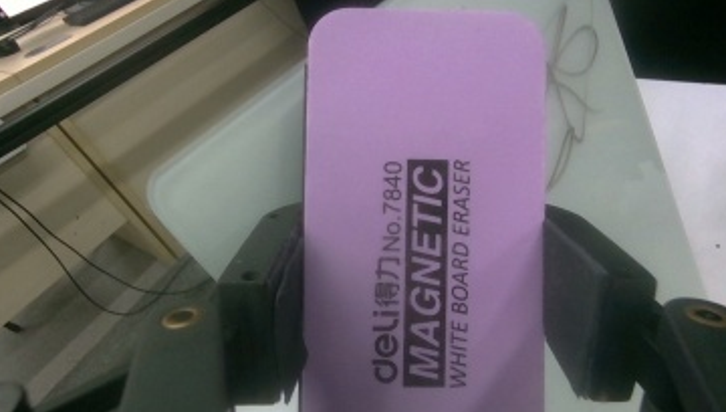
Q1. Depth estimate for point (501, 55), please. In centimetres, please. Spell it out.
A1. nine centimetres

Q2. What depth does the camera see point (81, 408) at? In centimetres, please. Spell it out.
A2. six centimetres

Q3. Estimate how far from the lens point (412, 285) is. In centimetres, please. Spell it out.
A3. nine centimetres

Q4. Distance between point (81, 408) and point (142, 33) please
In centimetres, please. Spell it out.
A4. one hundred thirty-eight centimetres

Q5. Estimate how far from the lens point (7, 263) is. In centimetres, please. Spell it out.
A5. one hundred twelve centimetres

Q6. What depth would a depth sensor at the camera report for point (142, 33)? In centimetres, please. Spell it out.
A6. one hundred twenty-one centimetres

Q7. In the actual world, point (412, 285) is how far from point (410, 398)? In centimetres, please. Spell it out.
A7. two centimetres

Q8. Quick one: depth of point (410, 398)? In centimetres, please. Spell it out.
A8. nine centimetres

